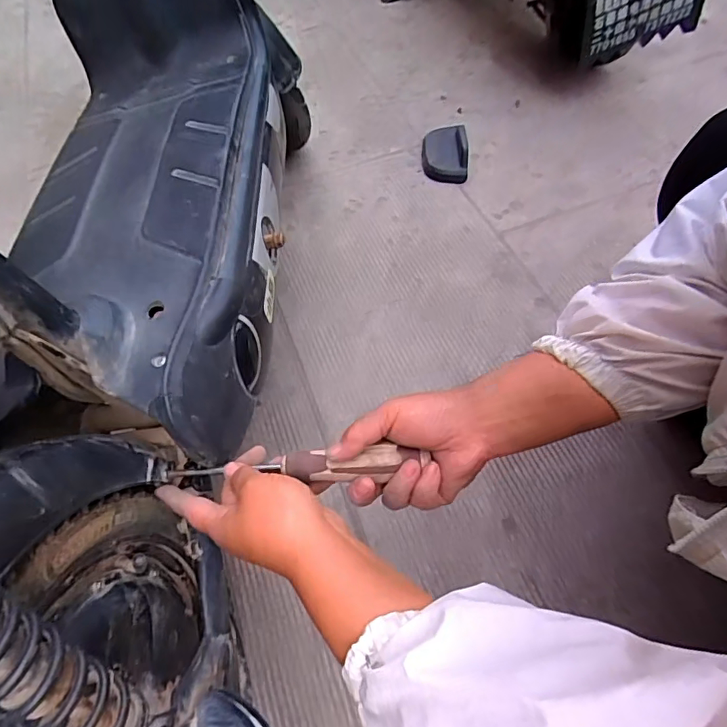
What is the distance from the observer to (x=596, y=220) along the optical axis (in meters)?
0.855

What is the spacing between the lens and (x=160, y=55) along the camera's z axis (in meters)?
0.604

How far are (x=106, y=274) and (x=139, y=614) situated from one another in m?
0.276

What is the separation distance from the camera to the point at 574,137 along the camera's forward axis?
978 mm

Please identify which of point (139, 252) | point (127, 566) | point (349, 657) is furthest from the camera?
point (139, 252)

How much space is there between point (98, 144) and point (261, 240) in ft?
0.780

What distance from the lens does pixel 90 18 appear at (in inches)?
23.01

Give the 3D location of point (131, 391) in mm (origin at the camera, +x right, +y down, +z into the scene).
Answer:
(-174, 21, 370)

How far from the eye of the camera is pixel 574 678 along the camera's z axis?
196 millimetres

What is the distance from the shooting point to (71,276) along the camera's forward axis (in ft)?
1.398

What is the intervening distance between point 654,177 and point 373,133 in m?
0.542

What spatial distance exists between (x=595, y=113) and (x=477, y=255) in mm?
498

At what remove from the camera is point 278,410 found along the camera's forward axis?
69.7cm

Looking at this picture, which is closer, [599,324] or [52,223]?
[599,324]

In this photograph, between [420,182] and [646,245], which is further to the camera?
[420,182]

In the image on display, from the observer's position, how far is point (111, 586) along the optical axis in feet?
1.217

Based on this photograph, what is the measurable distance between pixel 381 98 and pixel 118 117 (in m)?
0.688

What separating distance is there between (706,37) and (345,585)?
1438 mm

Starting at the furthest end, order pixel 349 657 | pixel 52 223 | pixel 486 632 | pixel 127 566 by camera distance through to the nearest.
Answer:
pixel 52 223 → pixel 127 566 → pixel 349 657 → pixel 486 632

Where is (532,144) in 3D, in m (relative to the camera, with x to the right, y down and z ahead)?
(0.333, -0.431, 0.973)

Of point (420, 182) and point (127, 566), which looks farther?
point (420, 182)

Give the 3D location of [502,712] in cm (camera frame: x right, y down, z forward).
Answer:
(5.4, 13.5, 19.1)

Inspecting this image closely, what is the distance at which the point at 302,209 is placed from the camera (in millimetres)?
906
